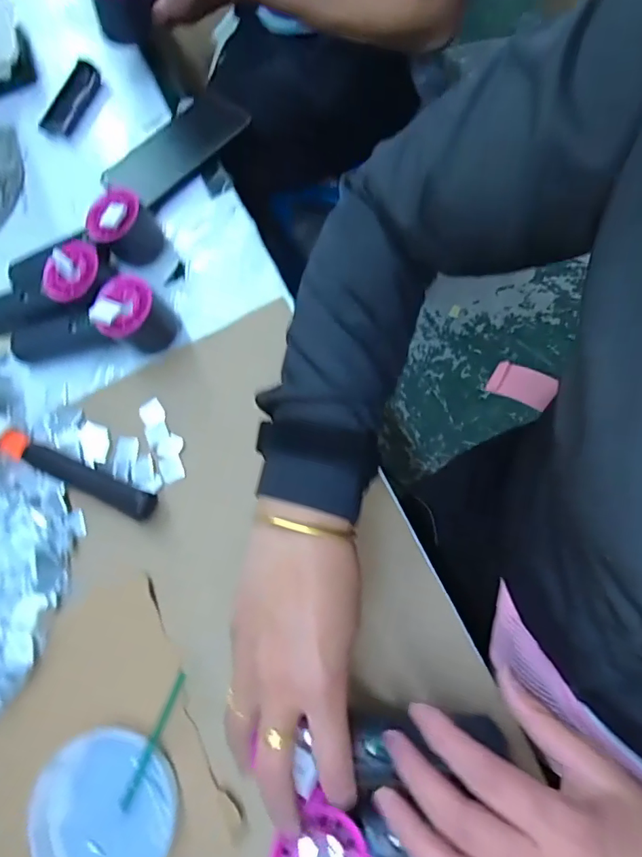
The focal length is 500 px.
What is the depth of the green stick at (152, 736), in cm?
36.2
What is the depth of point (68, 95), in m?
0.593
